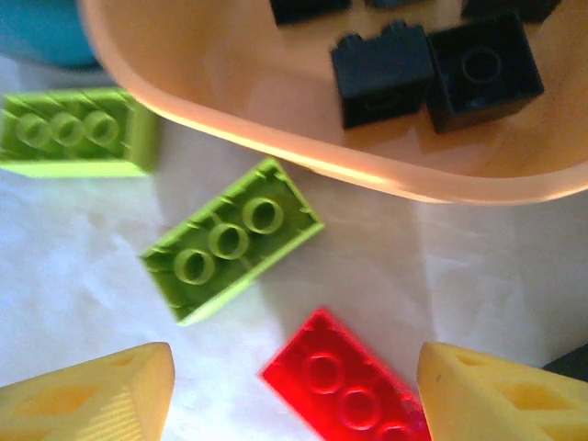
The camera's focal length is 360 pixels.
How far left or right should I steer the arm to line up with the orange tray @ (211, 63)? left 3.7 cm
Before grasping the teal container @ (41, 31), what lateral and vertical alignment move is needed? left 9.3 cm / up 7.9 cm
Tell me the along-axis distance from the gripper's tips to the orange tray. approx. 10.5 cm
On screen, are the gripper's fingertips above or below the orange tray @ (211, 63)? below
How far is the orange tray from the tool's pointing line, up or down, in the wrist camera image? up 6.7 cm
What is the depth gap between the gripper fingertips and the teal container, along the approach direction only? approx. 8.1 cm
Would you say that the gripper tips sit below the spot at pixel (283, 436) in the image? no
